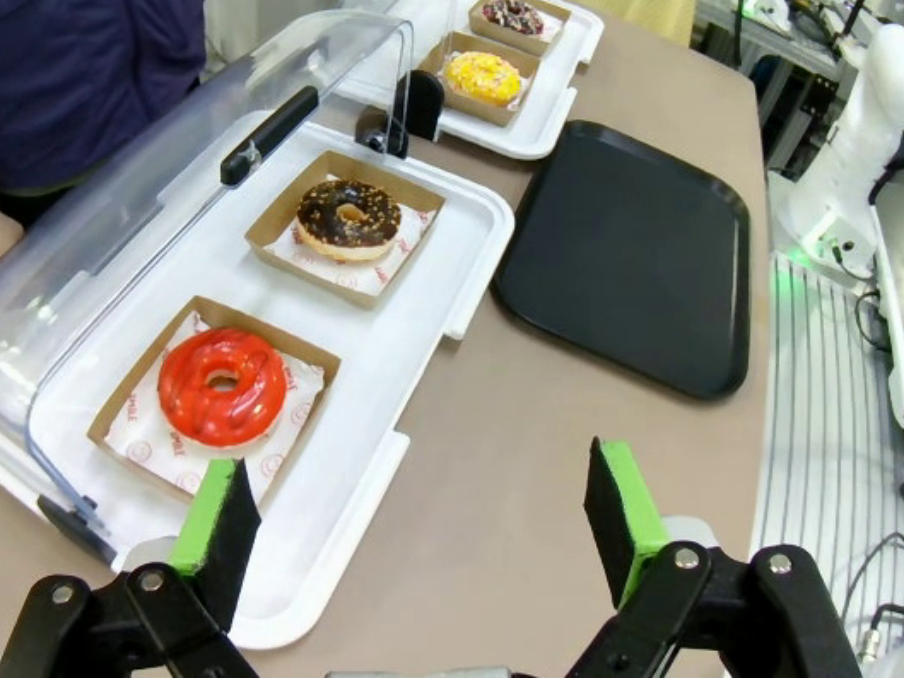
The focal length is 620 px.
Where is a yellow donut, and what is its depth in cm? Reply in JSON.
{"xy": [481, 75], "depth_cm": 72.2}
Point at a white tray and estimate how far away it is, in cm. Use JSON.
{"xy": [316, 511], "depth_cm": 40.5}
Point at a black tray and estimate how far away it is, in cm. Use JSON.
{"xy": [624, 263], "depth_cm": 59.5}
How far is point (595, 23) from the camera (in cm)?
88.7
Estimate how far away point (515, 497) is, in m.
0.427
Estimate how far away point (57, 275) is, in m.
0.304
